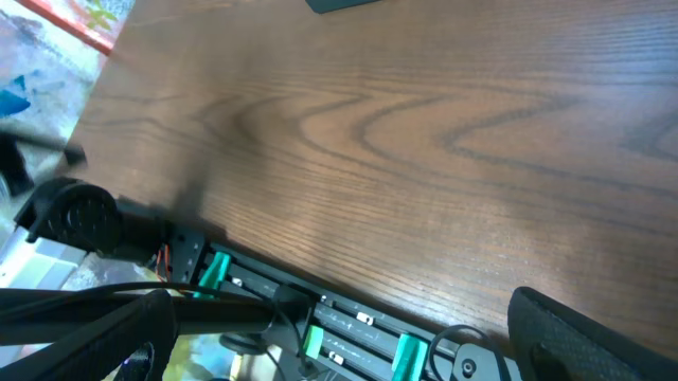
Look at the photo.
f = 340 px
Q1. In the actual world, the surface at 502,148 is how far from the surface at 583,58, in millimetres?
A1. Approximately 95 mm

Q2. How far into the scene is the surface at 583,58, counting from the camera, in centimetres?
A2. Approximately 27.9 cm

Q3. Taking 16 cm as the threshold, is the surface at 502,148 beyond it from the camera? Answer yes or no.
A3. Yes

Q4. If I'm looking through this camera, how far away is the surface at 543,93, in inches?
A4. Approximately 11.3 in

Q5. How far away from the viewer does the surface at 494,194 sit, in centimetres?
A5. Approximately 28.5 cm

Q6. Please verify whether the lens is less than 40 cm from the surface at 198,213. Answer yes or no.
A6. No

